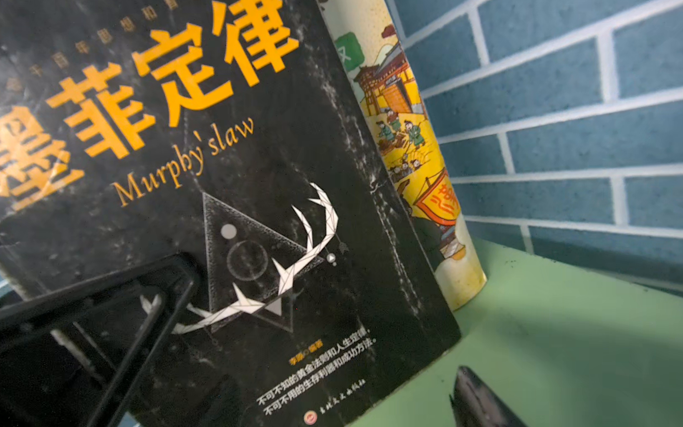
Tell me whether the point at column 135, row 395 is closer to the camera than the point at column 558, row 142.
Yes.

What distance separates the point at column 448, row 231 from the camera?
Roughly 16.2 centimetres.

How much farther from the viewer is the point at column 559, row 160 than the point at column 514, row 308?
Roughly 5.3 centimetres.

